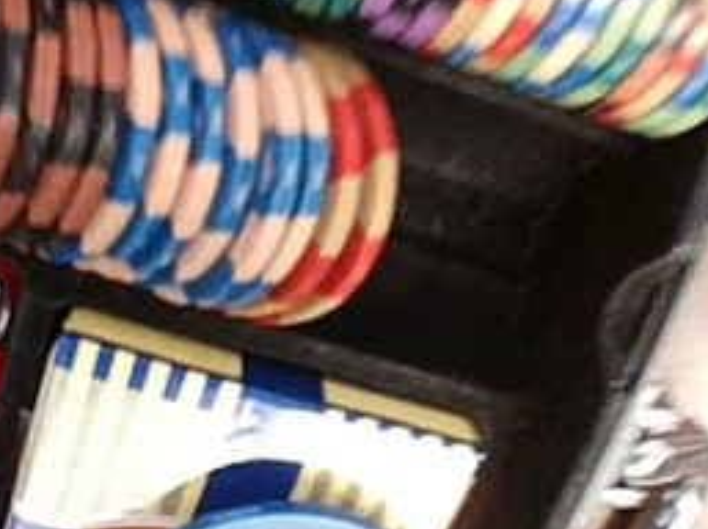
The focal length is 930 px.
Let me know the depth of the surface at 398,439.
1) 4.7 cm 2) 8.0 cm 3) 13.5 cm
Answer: 3
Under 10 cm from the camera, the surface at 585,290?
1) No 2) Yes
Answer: 1
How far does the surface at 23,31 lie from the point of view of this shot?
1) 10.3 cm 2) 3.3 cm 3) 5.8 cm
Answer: 1
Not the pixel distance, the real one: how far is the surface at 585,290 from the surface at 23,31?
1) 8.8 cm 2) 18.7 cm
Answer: 1
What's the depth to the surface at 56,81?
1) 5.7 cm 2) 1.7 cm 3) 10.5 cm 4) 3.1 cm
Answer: 3
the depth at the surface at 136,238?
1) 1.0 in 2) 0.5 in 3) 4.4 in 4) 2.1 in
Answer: 3
